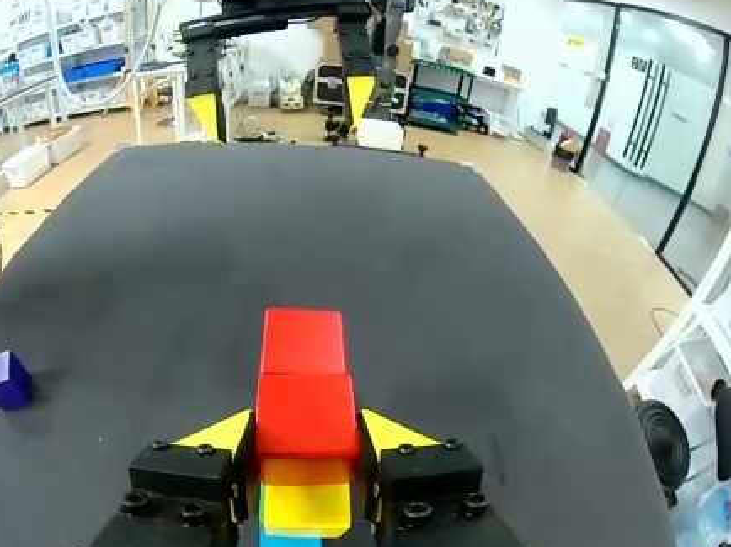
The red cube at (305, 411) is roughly 3 cm across.
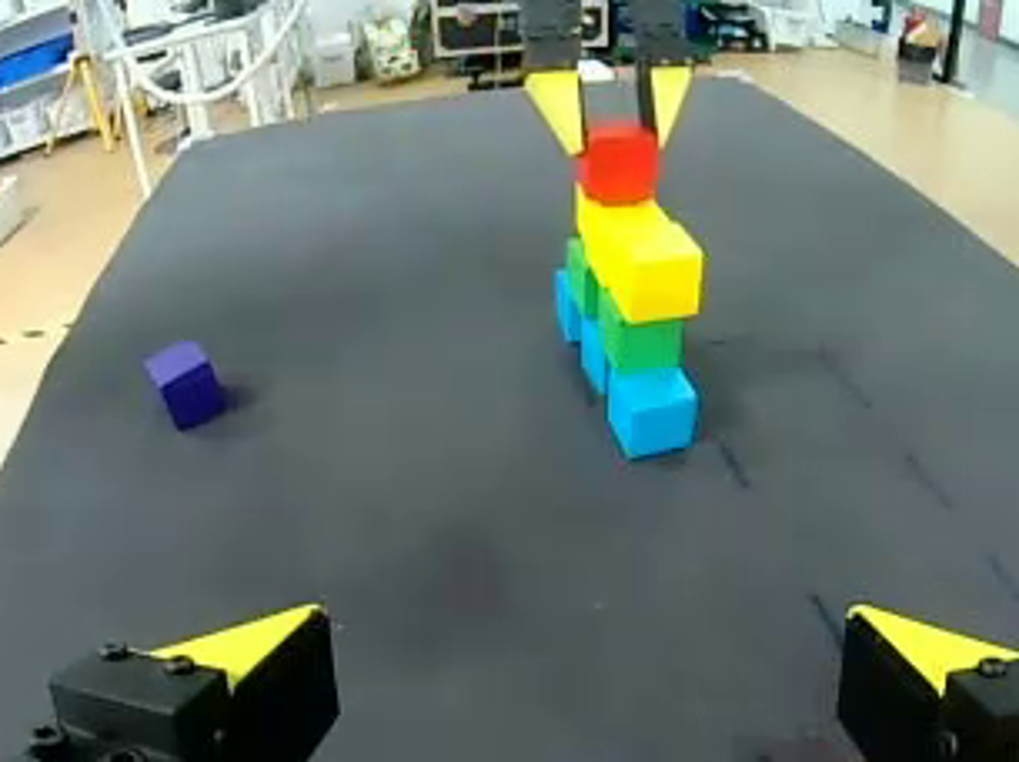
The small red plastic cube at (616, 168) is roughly 4 cm across.
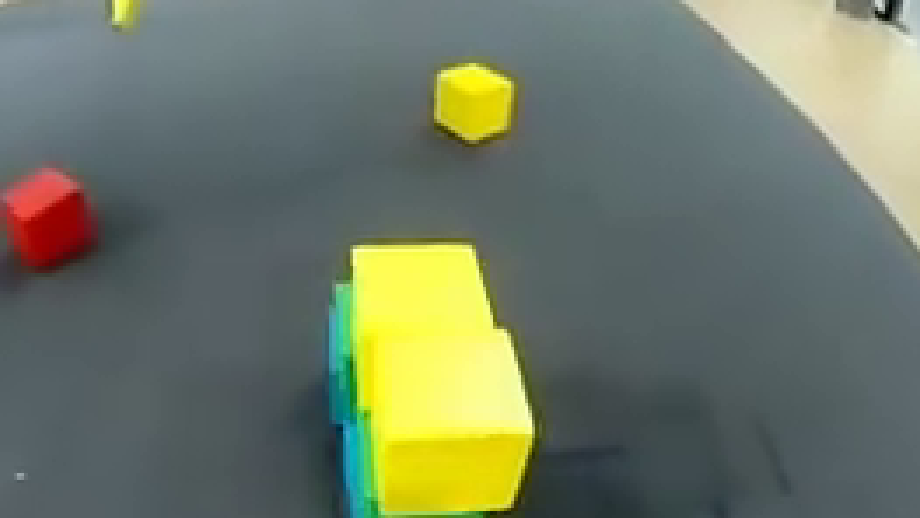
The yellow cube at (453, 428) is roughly 3 cm across.
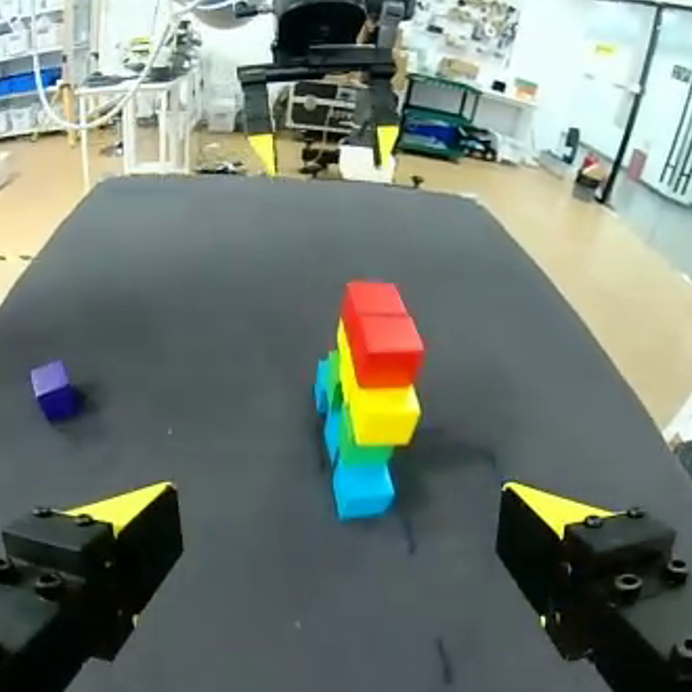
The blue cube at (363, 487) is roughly 4 cm across.
